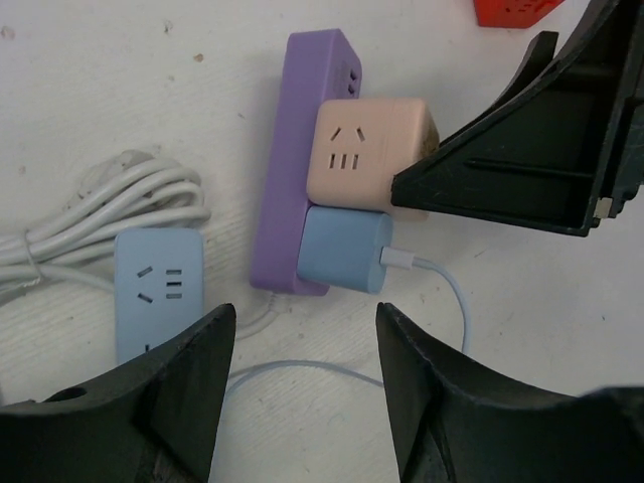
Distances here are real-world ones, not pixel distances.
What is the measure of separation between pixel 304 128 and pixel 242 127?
0.219ft

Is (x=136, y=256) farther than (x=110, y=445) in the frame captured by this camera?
Yes

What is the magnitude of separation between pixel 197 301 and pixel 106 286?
0.056 m

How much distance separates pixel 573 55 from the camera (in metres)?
0.146

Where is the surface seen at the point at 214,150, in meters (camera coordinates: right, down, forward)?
(-0.076, -0.063, 0.261)

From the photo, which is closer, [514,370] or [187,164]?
[187,164]

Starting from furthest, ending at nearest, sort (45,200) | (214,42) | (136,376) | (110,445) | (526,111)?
(214,42)
(45,200)
(526,111)
(136,376)
(110,445)

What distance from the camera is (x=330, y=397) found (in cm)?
26.8

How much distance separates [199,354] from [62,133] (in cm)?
20.4

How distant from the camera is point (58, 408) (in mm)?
67

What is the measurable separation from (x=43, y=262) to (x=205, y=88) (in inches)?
5.74

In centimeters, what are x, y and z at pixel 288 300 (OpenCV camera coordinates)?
(-2.7, 3.8, 26.6)

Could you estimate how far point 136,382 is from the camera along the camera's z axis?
8.1cm

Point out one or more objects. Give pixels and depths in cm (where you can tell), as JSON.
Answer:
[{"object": "coiled white cable", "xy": [111, 206]}, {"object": "purple power strip", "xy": [287, 161], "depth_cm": 22.3}, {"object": "blue charger", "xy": [344, 250], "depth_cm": 20.3}, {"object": "pink cube plug", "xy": [357, 151], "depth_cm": 19.8}, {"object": "light blue power strip", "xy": [156, 277], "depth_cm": 20.5}]

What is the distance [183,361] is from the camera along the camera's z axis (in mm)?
96

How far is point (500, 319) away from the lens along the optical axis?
1.036ft

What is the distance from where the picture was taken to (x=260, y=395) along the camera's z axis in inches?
10.01

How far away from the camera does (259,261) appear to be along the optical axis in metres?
0.221
